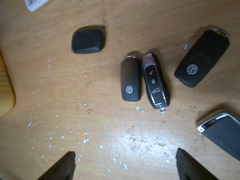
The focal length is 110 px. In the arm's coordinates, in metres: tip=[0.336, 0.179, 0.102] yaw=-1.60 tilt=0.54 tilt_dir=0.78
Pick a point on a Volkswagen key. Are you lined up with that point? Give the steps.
Volkswagen key: pixel (130, 80)
Where the gripper would land: (146, 121)
Gap right in the image ≈ -0.023 m
Gap up in the image ≈ 0.065 m
Image right, in the arm's axes = (cos(yaw), sin(yaw)) = (cos(-1.60), sin(-1.60)) = (-0.029, -1.000)
Image up, in the arm's axes = (-sin(yaw), cos(yaw)) = (1.000, -0.029)
Move = gap right × image right + gap up × image up = -0.023 × (-0.029, -1.000) + 0.065 × (1.000, -0.029) = (0.066, 0.021) m
Goal = tip + move = (0.336, 0.179) + (0.066, 0.021) = (0.402, 0.200) m
Distance to move = √(0.066² + 0.021²) = 0.069 m
Lined up (within 0.02 m)? 0.069 ≥ 0.02, so no
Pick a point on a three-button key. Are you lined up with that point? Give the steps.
Three-button key: pixel (155, 81)
Where the gripper would land: (146, 121)
Gap right in the image ≈ 0.015 m
Gap up in the image ≈ 0.062 m
Image right, in the arm's axes = (cos(yaw), sin(yaw)) = (cos(-1.60), sin(-1.60)) = (-0.029, -1.000)
Image up, in the arm's axes = (-sin(yaw), cos(yaw)) = (1.000, -0.029)
Move = gap right × image right + gap up × image up = 0.015 × (-0.029, -1.000) + 0.062 × (1.000, -0.029) = (0.062, -0.017) m
Goal = tip + move = (0.336, 0.179) + (0.062, -0.017) = (0.398, 0.162) m
Distance to move = √(0.062² + (-0.017)²) = 0.064 m
Lined up (within 0.02 m)? 0.064 ≥ 0.02, so no
